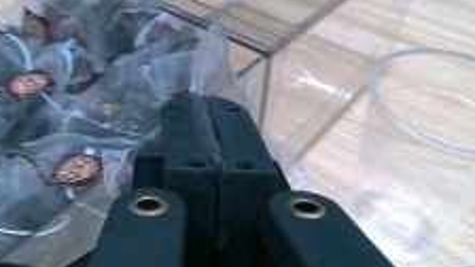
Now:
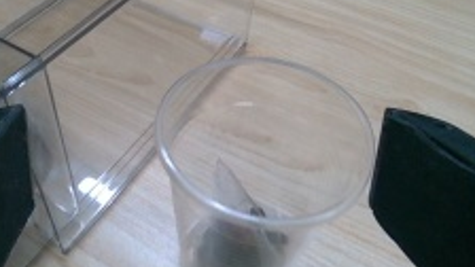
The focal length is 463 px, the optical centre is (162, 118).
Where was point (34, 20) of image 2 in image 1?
hidden
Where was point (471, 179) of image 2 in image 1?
on the gripper
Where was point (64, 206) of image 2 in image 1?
hidden
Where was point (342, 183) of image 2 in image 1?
out of view
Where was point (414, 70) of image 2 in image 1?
out of view
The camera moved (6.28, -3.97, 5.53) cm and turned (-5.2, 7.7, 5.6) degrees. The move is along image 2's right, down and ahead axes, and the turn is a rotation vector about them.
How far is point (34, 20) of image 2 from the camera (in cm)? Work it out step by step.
Same point in image 1: hidden, so can't triangulate
Depth by eye ≈ 34.2 cm
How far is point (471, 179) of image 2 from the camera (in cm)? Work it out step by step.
Same point in image 1: it moves with the camera, so can't triangulate
Depth by eye ≈ 7.2 cm
